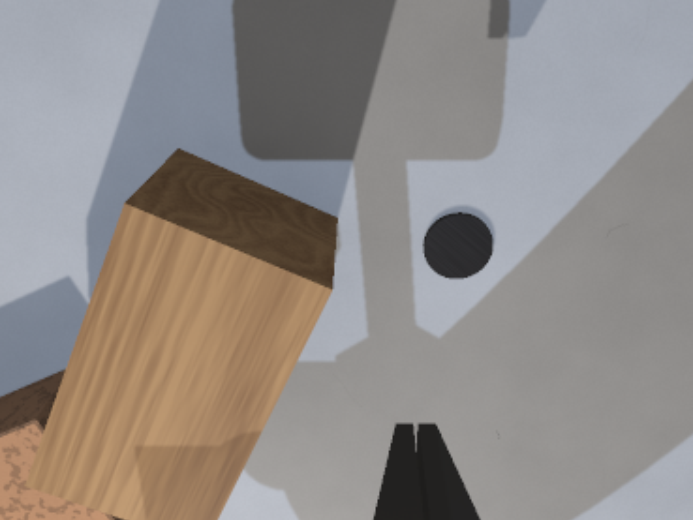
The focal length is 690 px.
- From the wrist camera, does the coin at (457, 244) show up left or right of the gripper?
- right
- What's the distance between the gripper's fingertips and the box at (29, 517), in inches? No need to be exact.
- approximately 5 in
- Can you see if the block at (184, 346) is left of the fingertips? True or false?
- true
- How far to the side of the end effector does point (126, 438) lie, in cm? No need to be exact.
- left 7 cm
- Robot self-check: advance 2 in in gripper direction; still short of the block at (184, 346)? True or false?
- false
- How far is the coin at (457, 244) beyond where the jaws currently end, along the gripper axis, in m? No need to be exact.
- approximately 0.07 m
